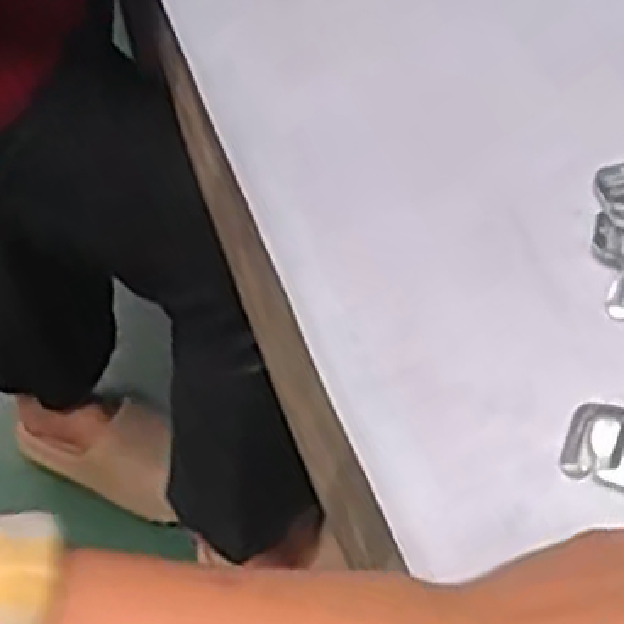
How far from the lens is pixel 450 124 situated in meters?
0.519

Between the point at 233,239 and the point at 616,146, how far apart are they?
18.6cm

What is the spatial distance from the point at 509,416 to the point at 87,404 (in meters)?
0.843

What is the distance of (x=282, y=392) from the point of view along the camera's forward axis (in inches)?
20.27

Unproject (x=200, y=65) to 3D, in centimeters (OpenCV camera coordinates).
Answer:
(-5.2, -11.6, 53.4)

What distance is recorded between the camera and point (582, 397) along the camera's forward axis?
17.60 inches

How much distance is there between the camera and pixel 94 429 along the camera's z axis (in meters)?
1.233

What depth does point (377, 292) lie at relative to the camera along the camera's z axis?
18.85 inches

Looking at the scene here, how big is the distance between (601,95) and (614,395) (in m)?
0.154

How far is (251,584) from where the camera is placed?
335 millimetres

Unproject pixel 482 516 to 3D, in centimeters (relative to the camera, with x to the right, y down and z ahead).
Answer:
(6.3, 7.5, 42.9)

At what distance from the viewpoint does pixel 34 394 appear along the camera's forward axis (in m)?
1.211

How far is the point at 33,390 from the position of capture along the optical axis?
1208 millimetres

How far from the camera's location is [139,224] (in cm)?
77.8

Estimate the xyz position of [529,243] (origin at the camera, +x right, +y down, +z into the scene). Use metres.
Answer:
(0.093, -0.029, 0.488)
